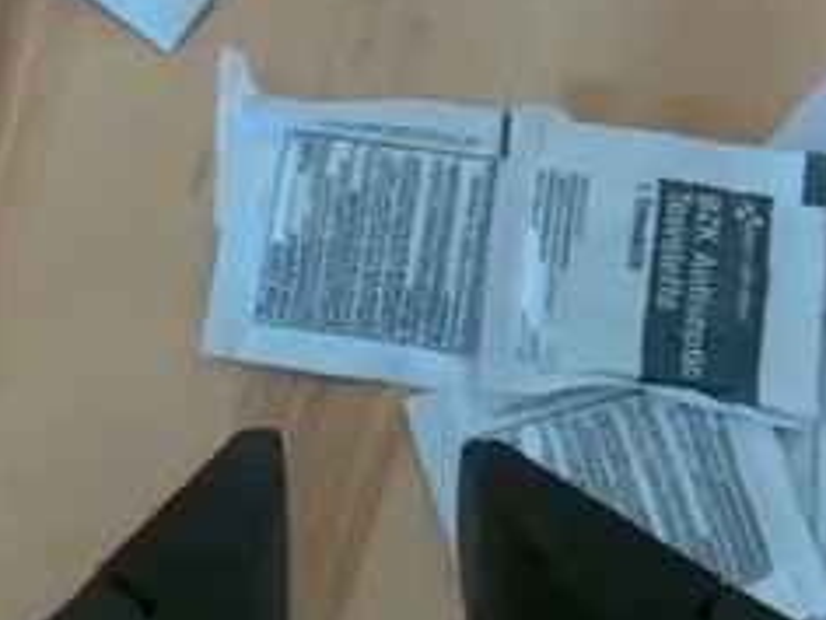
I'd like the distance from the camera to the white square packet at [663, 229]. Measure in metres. Its depth is about 0.190 metres.
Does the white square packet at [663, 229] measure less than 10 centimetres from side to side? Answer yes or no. yes
